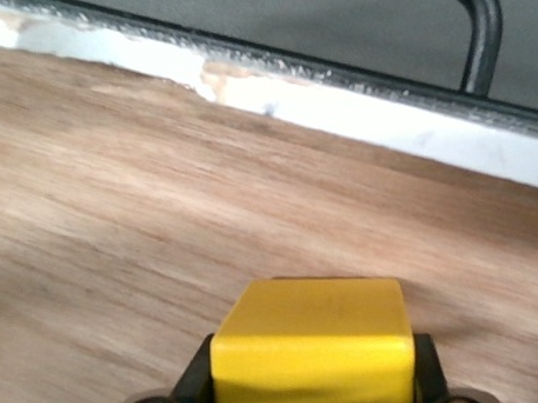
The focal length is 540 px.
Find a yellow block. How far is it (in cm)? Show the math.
Location: (309, 354)
Edges: (215, 394), (411, 394)
Size in the image = 411 - 215 = 196 px
Real size ≈ 4.7 cm
Depth = focal length * real size / size in the image = 540 * 4.7 / 196 = 12.9 cm
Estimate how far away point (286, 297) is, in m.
0.153
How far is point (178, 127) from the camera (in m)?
0.177
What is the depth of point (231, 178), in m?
0.178
